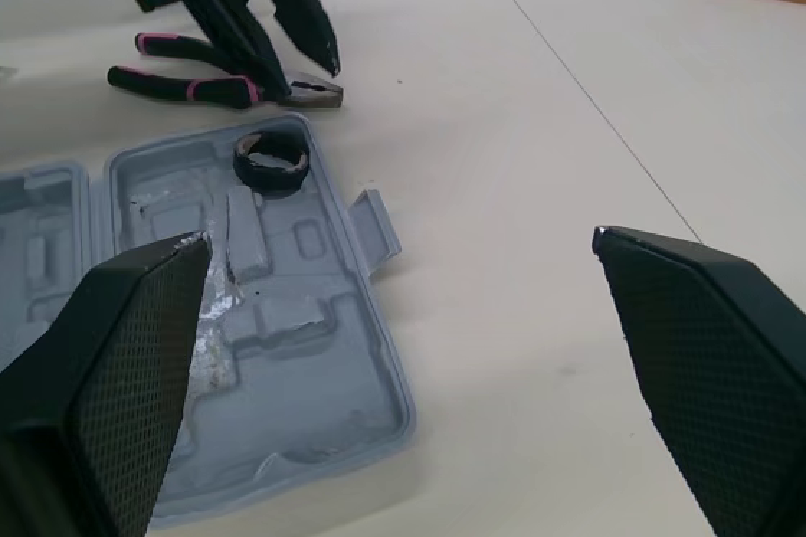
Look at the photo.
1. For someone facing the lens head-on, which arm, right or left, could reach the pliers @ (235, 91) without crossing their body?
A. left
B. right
B.
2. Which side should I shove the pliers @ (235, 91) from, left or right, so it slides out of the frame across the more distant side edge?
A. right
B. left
B.
